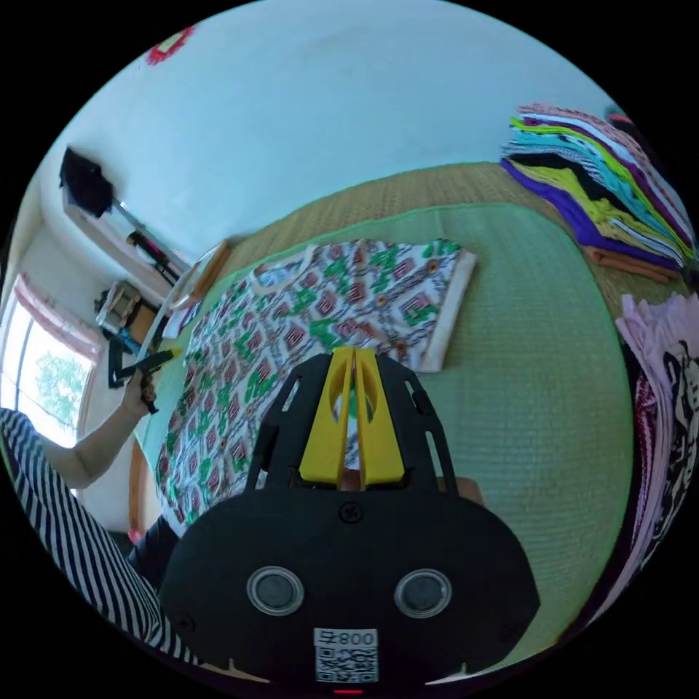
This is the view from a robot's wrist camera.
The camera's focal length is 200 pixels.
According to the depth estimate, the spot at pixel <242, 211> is 70.2 cm from the camera.
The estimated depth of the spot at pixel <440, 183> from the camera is 38.0 cm.
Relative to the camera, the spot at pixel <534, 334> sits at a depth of 18.2 cm.
